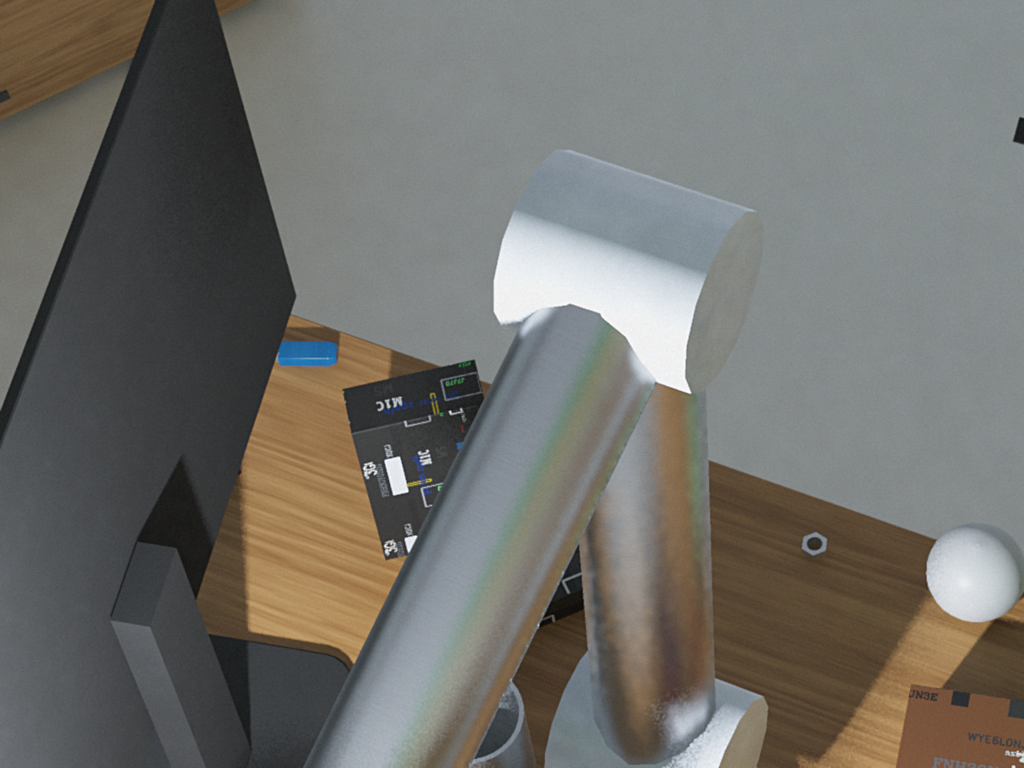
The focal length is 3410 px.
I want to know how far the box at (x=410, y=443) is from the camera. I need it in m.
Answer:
2.25 m
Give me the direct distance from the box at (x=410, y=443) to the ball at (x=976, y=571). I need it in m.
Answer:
0.38 m
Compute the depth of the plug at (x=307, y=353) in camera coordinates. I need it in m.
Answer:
2.45 m
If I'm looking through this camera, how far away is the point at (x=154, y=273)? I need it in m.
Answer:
2.02 m
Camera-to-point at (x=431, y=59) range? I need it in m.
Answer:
3.64 m
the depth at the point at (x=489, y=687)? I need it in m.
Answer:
1.71 m
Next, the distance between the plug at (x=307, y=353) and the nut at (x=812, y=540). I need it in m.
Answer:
0.39 m
